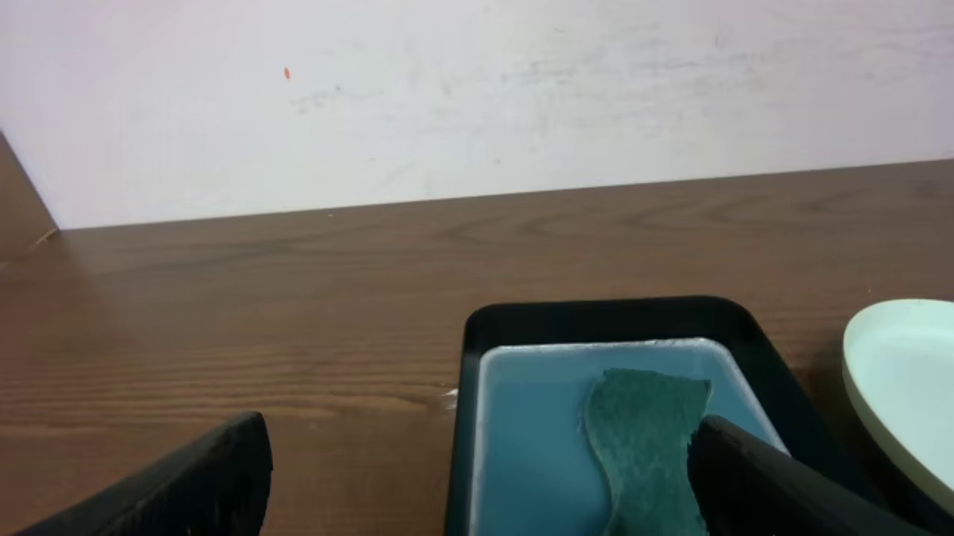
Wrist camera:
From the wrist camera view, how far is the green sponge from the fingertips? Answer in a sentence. Measured from the fingertips, the green sponge is 20.6 centimetres away.
